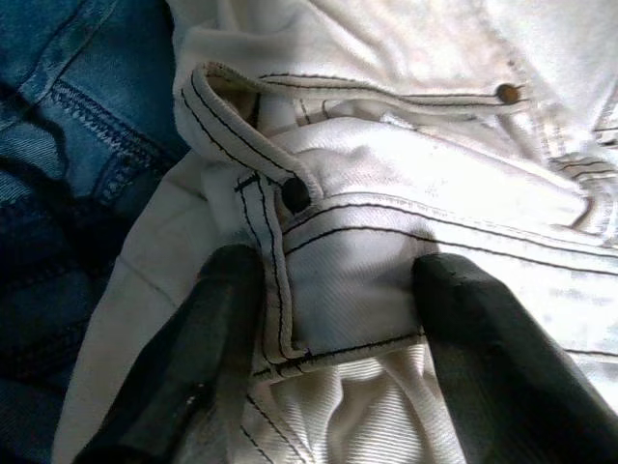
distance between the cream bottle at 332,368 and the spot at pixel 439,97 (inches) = Not in the image
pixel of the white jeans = 406,243
